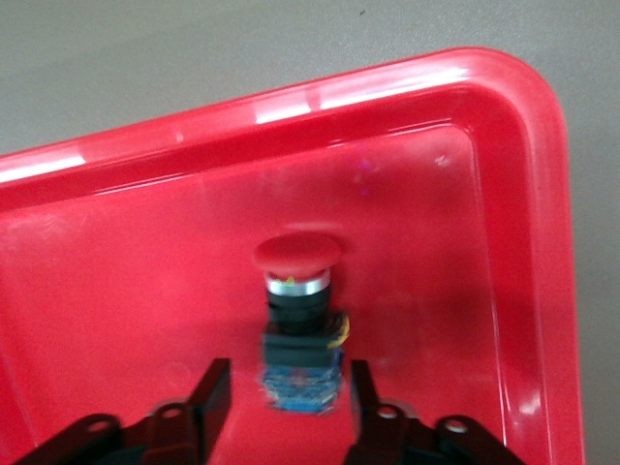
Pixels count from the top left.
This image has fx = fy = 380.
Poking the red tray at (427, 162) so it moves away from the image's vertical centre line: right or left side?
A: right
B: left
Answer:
B
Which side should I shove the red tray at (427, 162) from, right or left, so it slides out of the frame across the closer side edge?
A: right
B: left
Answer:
B
